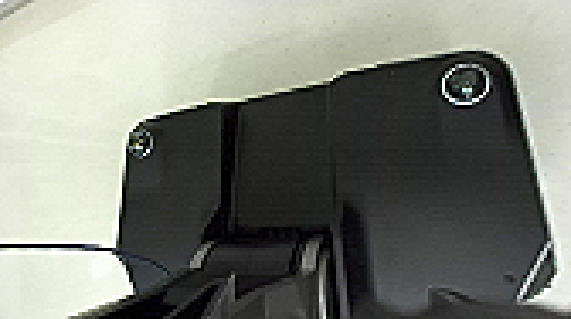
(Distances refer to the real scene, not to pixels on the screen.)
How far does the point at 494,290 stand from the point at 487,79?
0.822 ft

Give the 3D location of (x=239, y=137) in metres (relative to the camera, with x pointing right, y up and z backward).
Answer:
(-0.081, 0.041, -0.556)

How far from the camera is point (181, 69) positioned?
0.922 meters

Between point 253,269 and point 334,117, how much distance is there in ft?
0.770

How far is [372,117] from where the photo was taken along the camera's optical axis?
42.7cm

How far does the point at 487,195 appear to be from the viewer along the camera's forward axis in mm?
371

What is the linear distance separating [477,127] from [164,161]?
49.5 centimetres

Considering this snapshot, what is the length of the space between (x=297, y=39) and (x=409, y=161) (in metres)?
0.522

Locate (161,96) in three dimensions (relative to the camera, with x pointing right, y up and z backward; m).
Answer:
(-0.377, 0.194, -0.942)

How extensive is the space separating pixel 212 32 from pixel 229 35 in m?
0.060

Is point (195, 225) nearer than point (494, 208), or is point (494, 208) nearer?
point (494, 208)

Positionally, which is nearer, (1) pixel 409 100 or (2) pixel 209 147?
(1) pixel 409 100

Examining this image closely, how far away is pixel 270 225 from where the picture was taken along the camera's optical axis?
48.4cm

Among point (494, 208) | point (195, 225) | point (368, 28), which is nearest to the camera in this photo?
point (494, 208)

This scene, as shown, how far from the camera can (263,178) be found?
0.515 meters

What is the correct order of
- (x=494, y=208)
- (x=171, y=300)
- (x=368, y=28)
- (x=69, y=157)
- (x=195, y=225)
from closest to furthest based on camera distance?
(x=171, y=300), (x=494, y=208), (x=195, y=225), (x=368, y=28), (x=69, y=157)

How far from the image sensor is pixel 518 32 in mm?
619

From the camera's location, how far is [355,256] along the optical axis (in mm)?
397

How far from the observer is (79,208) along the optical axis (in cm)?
102.8

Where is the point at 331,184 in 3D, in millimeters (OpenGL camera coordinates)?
(69, -37, -456)

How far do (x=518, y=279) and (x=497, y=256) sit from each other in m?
0.030

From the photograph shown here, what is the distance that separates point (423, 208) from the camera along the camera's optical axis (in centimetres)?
39.1

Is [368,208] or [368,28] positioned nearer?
[368,208]
